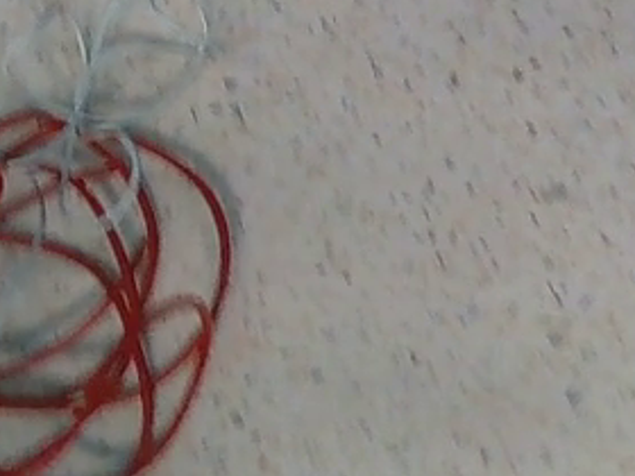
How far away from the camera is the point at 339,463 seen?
27.9 cm

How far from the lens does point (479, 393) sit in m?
0.272

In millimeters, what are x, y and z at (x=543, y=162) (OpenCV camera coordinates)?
(70, -23, 270)

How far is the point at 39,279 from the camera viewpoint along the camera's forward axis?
296 mm

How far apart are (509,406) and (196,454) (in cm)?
9.7

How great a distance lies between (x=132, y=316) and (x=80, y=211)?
1.58 inches

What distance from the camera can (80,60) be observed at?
29.6 cm

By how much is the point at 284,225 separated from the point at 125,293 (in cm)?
5.3

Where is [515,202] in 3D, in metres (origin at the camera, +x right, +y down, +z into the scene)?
(0.061, -0.011, 0.272)

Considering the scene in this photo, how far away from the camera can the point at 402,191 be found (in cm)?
27.8

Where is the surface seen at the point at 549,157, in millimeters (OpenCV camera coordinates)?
(72, -25, 270)

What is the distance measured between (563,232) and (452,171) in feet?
0.127

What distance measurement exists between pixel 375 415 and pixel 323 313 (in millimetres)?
35

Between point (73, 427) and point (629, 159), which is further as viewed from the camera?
point (73, 427)

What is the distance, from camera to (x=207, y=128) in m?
0.288

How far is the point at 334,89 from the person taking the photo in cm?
28.2

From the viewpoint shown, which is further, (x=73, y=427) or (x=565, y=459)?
(x=73, y=427)

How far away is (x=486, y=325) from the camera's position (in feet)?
0.894

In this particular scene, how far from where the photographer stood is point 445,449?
27.4 cm

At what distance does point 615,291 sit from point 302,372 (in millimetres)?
99
